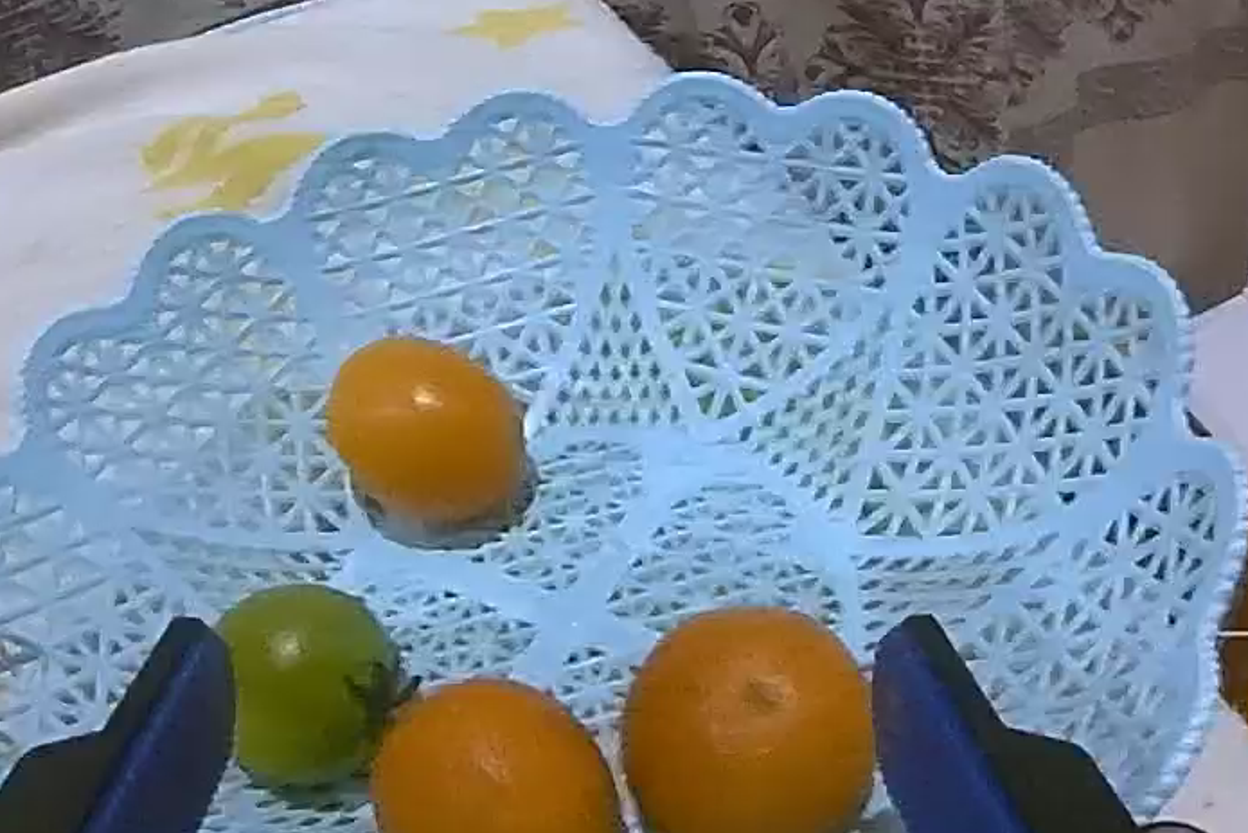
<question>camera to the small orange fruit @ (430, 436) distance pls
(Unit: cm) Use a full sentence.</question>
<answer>From the viewpoint of this photo, the small orange fruit @ (430, 436) is 21.2 centimeters away.</answer>
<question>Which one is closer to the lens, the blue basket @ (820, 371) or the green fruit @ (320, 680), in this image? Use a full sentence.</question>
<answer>From the camera's viewpoint, the closer of the blue basket @ (820, 371) and the green fruit @ (320, 680) is the green fruit.</answer>
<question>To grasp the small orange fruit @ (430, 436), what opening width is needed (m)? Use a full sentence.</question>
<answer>A gripper closing on the small orange fruit @ (430, 436) needs an opening of about 0.040 meters.</answer>
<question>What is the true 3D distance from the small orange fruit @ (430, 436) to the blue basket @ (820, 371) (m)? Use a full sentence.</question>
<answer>The vector from the small orange fruit @ (430, 436) to the blue basket @ (820, 371) has a length of 0.081 meters.</answer>
